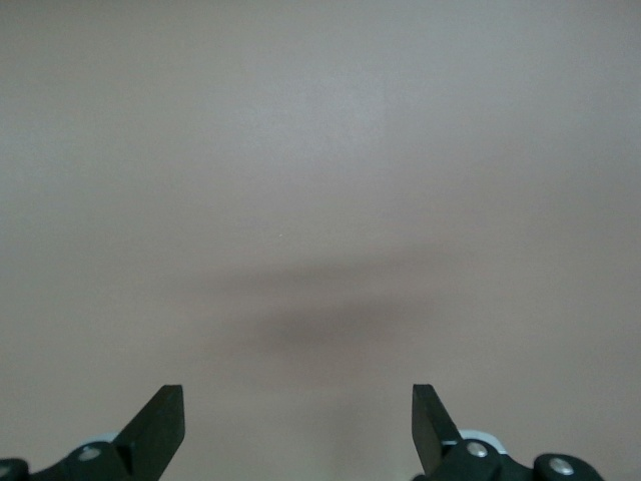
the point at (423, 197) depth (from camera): 56 centimeters
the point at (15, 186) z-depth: 56 centimeters
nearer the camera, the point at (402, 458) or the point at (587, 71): the point at (587, 71)
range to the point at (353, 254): 57 centimeters
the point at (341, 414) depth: 62 centimeters
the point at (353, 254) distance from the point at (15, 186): 50 centimeters
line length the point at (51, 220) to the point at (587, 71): 79 centimeters
